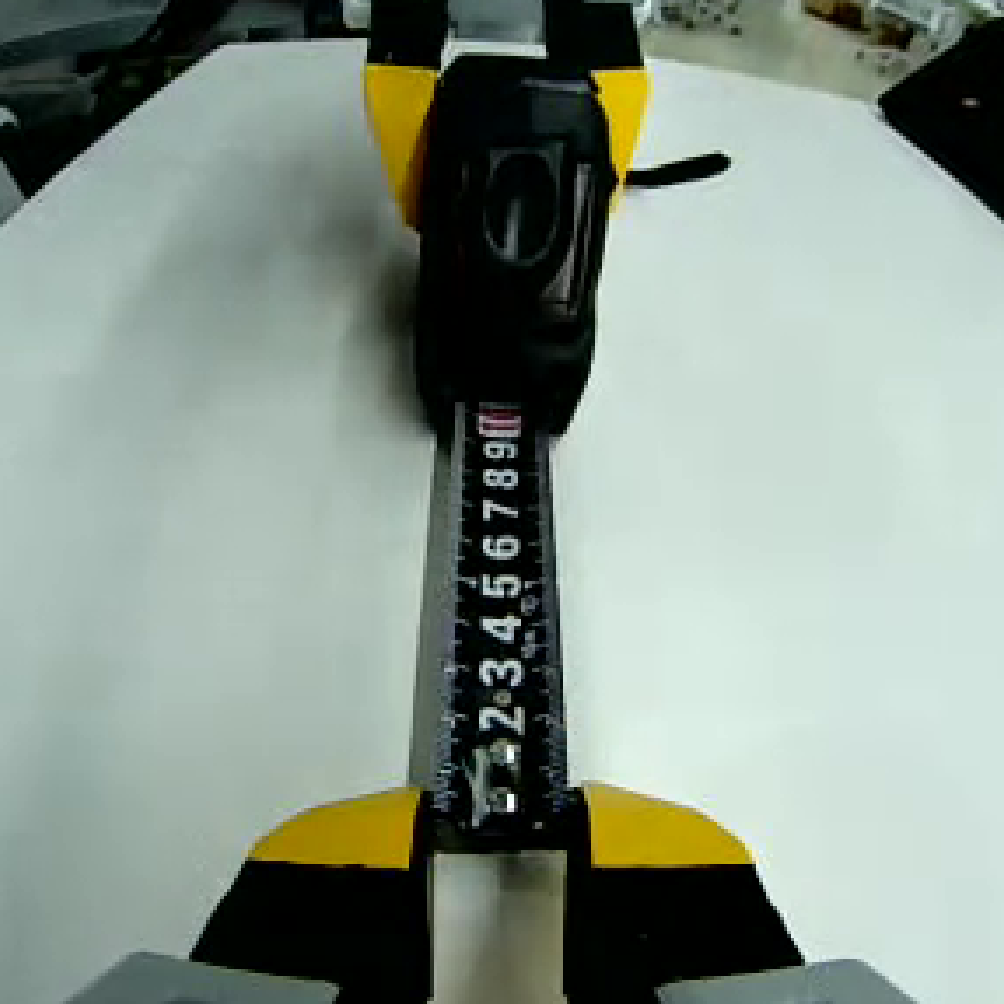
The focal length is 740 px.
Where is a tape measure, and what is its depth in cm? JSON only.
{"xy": [505, 774], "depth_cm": 11.8}
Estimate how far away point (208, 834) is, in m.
0.115
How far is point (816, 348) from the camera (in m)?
0.241
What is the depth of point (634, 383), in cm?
21.9
